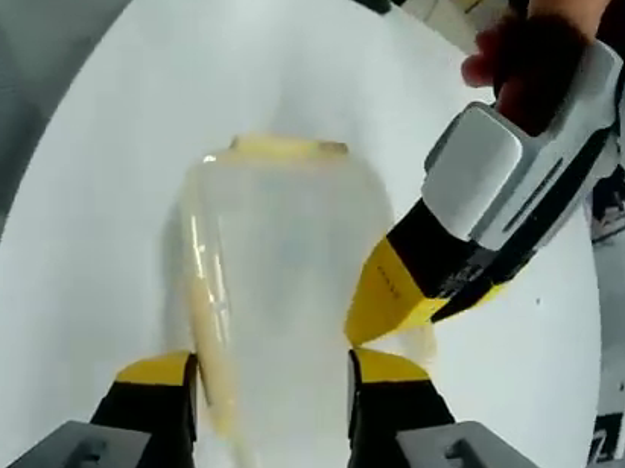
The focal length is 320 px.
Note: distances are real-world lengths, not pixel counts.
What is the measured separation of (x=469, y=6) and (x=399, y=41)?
4.403 m

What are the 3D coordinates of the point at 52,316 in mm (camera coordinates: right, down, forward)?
(-140, 51, 131)

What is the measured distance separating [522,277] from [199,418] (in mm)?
416

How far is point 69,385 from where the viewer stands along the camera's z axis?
0.412ft

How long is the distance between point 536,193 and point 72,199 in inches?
8.59

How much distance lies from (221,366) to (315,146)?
0.177 metres

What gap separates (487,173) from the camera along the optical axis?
67 millimetres

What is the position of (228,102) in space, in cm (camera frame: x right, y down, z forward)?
(-6.3, -10.0, 22.6)

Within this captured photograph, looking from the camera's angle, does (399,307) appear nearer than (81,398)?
Yes

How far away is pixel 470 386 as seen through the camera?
0.269m

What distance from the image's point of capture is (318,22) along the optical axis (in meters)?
0.319

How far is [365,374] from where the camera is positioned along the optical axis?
93mm

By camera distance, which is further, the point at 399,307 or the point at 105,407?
the point at 399,307

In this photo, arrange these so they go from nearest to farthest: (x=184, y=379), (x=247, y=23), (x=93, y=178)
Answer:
(x=184, y=379), (x=93, y=178), (x=247, y=23)

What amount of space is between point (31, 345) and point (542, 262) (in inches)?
24.17

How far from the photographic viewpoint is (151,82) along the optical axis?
0.648 ft

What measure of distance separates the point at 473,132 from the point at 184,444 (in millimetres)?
107

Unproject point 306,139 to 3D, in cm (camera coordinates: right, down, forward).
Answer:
(-0.4, -7.5, 25.0)

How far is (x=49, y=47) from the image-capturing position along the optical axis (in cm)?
16.5

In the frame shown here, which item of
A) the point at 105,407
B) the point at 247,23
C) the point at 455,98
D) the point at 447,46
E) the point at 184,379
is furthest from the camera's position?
the point at 447,46

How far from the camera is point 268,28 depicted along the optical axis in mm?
275

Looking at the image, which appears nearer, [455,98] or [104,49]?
[104,49]

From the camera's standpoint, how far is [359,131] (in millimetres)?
284
